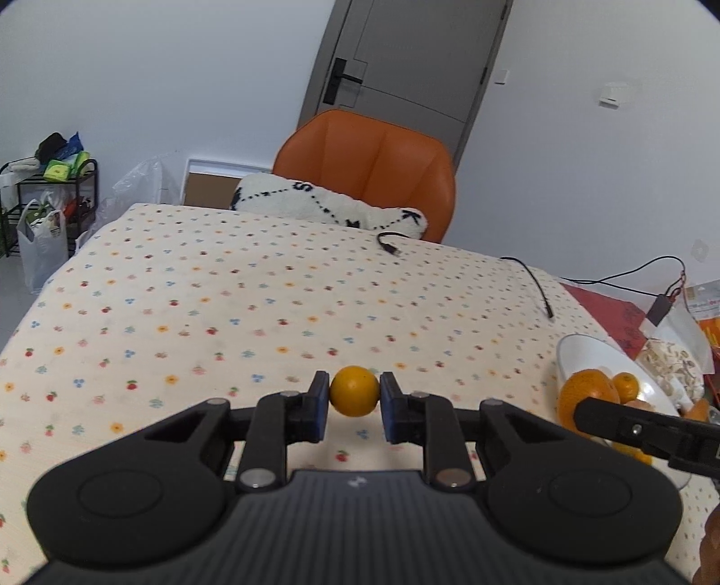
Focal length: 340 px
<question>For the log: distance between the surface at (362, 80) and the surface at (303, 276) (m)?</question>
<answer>About 1.45 m</answer>
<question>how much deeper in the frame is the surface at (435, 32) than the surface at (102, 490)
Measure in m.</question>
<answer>About 1.21 m</answer>
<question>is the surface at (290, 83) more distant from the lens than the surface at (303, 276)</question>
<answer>Yes</answer>
